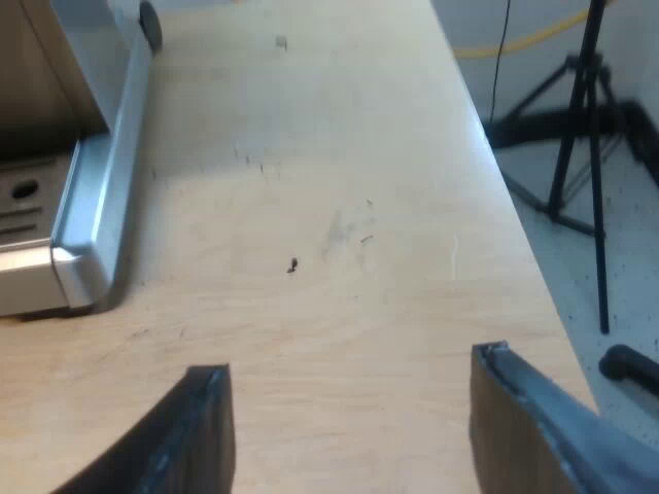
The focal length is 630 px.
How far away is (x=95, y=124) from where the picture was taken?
467 millimetres

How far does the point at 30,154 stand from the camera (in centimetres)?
45.8

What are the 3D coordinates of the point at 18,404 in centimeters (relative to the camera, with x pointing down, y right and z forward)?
(9.0, -19.6, 38.8)

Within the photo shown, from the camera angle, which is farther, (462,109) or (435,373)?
(462,109)

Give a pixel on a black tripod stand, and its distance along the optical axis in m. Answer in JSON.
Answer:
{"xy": [589, 124], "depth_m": 1.255}

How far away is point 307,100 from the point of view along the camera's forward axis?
1.860 feet

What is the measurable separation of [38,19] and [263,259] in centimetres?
21.3

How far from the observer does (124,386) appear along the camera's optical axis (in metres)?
0.389

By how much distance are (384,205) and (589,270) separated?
3.335ft

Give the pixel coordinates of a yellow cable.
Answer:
(515, 43)

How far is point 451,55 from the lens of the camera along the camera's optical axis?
23.23 inches

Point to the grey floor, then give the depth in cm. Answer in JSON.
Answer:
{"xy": [618, 257], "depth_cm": 137.0}

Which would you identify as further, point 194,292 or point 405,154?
point 405,154

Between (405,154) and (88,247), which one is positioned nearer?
(88,247)

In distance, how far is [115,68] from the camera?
1.677 ft

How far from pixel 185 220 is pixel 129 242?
0.044 metres

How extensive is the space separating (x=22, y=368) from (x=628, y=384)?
1.076m

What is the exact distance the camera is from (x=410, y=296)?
411 millimetres

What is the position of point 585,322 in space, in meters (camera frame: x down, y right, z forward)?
(0.129, 0.494, 1.269)

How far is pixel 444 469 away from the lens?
1.095 ft
